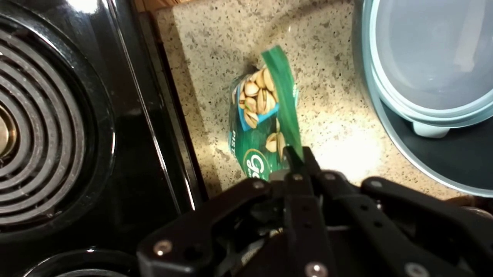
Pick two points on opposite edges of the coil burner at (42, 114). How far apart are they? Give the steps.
True size: about 15.6 cm
Edge pixels: (42, 55), (42, 221)
Size in pixels = 221 - 55 = 166 px
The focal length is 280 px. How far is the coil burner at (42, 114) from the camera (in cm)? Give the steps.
Depth = focal length * true size / size in pixels = 280 * 15.6 / 166 = 26.3 cm
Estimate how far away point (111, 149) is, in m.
0.26
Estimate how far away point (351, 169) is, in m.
0.36
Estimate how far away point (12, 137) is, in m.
0.25
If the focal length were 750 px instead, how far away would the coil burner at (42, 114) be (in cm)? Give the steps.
Depth = focal length * true size / size in pixels = 750 * 15.6 / 166 = 70.5 cm
